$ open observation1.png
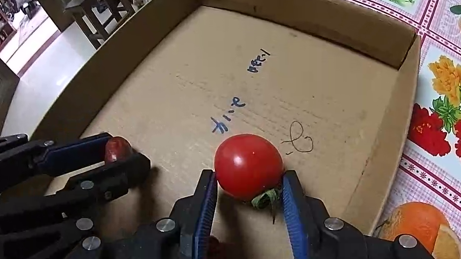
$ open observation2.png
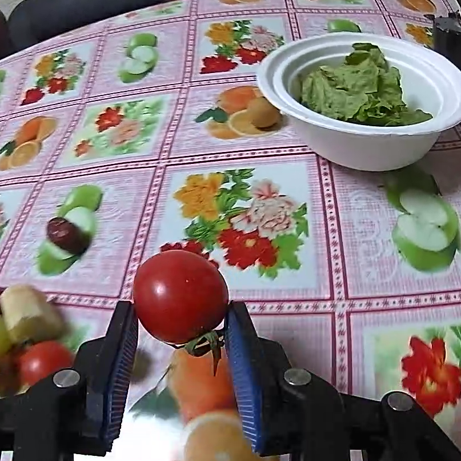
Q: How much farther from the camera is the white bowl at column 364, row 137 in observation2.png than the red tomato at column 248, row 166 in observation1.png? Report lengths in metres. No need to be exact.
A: 0.06
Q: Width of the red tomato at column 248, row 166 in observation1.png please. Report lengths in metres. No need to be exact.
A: 0.03
